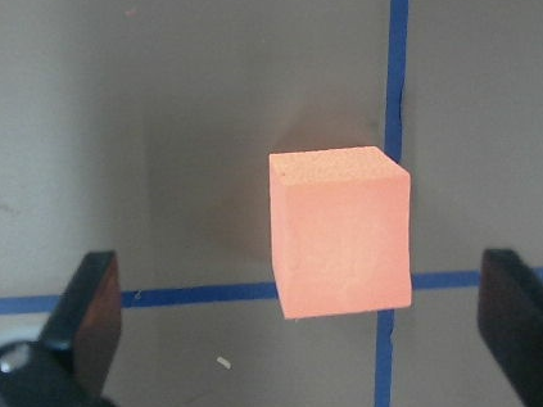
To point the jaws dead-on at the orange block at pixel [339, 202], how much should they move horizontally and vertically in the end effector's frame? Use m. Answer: Shift 0.026m to the right and 0.025m down.
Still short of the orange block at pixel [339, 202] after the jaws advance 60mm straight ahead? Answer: Yes
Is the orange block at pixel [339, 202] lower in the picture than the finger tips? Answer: No.
